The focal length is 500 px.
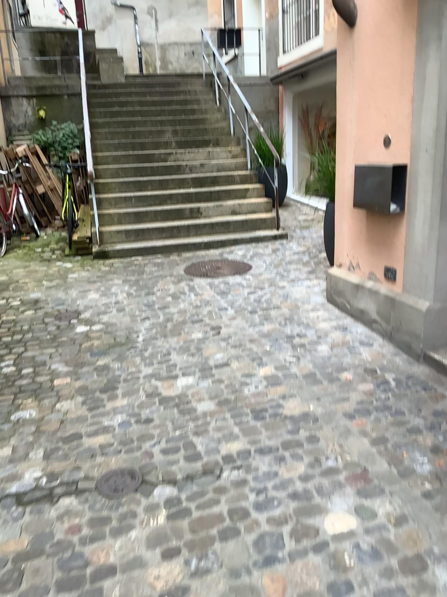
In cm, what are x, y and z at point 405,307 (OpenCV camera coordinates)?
(112, 10, 305)

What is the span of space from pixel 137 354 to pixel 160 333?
1.15 ft

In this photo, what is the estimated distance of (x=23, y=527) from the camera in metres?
1.92

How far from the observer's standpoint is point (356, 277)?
3.56 metres

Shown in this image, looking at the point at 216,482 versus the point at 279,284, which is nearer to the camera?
the point at 216,482

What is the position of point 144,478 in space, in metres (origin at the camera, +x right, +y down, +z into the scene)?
(-0.34, 0.80, 2.15)

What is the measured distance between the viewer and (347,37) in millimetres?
3346

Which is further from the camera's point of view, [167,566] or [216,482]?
[216,482]

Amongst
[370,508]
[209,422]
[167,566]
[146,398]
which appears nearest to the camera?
[167,566]

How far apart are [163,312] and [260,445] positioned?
189cm

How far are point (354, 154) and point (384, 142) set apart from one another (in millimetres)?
327

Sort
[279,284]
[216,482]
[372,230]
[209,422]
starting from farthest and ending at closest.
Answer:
1. [279,284]
2. [372,230]
3. [209,422]
4. [216,482]

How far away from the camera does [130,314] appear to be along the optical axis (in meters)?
3.99

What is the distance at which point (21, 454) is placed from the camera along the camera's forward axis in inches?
92.7

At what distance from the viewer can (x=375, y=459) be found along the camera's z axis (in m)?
2.19

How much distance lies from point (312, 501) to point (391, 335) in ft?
5.21

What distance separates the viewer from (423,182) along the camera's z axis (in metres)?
2.81

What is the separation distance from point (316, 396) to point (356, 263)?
127 centimetres

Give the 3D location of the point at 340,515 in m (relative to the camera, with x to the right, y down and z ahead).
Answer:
(0.45, 0.86, 1.90)

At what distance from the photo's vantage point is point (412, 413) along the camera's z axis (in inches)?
99.1

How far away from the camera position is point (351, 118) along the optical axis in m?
3.37

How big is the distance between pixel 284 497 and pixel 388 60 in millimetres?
2522
